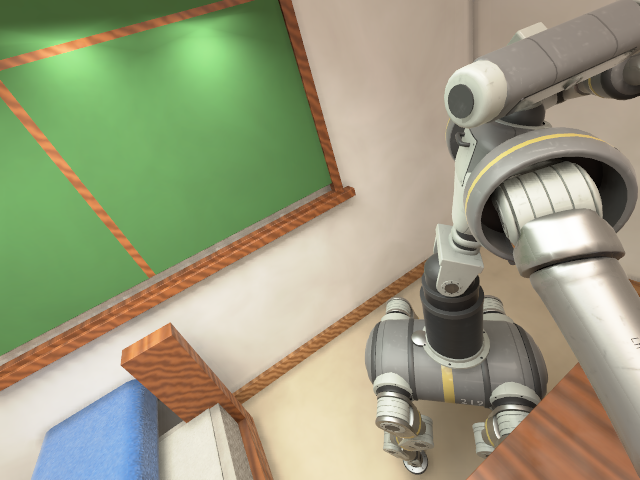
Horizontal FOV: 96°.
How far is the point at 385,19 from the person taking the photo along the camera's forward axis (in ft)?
4.036

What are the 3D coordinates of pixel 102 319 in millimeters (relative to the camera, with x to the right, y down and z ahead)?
(-815, 298, 1074)

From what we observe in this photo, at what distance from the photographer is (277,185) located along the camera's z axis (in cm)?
123.0

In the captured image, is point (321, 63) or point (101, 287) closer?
point (101, 287)

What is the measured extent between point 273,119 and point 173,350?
3.115ft

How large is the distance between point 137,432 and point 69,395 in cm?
35.7

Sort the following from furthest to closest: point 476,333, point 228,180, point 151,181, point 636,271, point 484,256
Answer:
point 484,256, point 636,271, point 228,180, point 151,181, point 476,333

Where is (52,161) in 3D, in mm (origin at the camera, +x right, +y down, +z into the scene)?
(-803, -236, 860)

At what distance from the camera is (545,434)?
53.6 centimetres

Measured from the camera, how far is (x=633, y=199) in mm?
358

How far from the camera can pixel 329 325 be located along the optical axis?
173.8 centimetres

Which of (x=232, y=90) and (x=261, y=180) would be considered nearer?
(x=232, y=90)

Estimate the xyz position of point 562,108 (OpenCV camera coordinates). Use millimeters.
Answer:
(1113, -604, 1316)

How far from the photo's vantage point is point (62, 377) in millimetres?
1116

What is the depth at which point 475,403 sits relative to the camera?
84.6 cm

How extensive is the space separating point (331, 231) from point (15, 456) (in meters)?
1.596

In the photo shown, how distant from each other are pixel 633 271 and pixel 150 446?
2269 mm

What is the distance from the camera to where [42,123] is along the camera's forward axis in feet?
2.696

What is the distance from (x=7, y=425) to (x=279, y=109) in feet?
5.202

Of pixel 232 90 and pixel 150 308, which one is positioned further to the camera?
pixel 150 308

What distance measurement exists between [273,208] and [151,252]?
19.77 inches

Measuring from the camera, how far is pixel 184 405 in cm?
115.9

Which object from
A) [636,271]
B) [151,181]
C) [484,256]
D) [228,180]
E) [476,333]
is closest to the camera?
[476,333]
